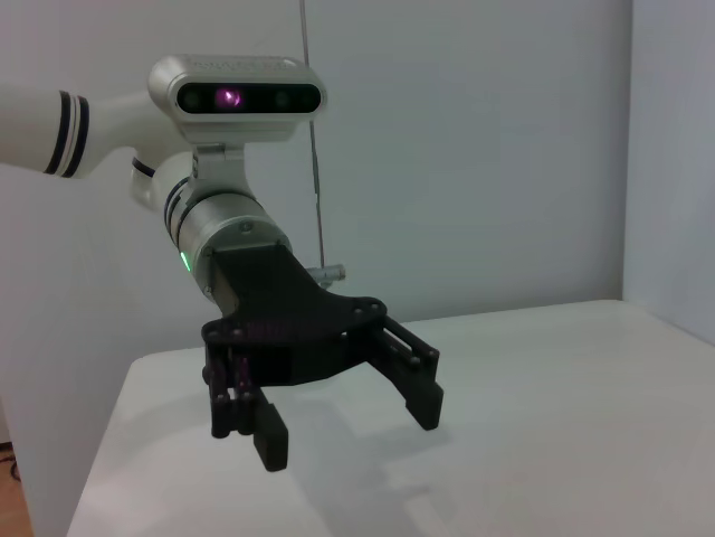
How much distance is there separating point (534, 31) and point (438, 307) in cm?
33.7

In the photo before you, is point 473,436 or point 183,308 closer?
point 473,436

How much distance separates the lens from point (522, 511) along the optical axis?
46.8 centimetres

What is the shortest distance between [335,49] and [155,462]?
0.45 metres

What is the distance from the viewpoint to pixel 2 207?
73.5cm

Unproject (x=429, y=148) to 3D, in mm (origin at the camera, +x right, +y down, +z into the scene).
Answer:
(74, -140, 779)

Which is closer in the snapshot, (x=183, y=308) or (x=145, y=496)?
(x=145, y=496)

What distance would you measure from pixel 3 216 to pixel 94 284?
0.12 metres

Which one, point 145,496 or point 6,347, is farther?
point 6,347

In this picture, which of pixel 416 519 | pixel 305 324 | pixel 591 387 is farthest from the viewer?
pixel 591 387

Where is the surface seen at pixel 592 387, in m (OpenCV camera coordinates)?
(0.214, 0.110, 0.640)

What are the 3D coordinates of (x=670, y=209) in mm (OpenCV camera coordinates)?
(330, -65, 737)

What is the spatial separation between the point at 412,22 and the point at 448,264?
28.1cm

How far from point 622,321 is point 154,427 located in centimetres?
52.8

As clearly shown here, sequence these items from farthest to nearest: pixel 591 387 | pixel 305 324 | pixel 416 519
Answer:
pixel 591 387, pixel 416 519, pixel 305 324

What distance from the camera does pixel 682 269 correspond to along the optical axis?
733mm

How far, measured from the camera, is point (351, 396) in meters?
0.65

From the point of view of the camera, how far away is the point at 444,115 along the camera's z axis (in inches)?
30.30

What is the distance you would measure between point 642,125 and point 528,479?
45.4 cm

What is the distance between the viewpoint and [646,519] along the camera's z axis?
17.76 inches

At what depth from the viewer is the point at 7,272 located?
75.9 centimetres

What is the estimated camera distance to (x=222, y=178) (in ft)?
1.24

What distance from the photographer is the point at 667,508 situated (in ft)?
1.51
